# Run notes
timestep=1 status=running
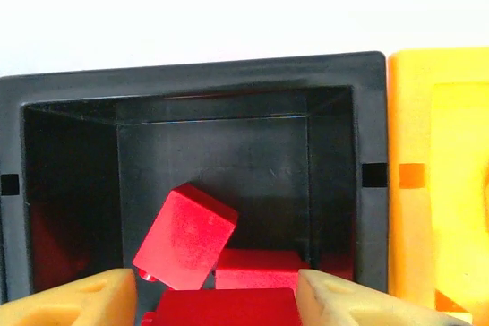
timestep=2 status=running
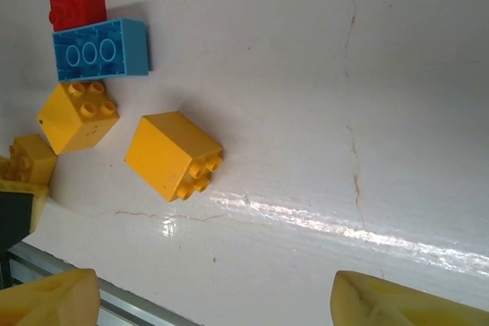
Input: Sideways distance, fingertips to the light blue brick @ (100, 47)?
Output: left by 6.7 centimetres
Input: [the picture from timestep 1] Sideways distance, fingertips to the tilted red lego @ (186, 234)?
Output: left by 1.2 centimetres
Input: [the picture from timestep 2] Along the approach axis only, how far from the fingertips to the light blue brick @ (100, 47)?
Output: 14.5 centimetres
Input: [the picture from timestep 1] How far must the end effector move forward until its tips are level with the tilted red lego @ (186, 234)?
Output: 5.2 centimetres
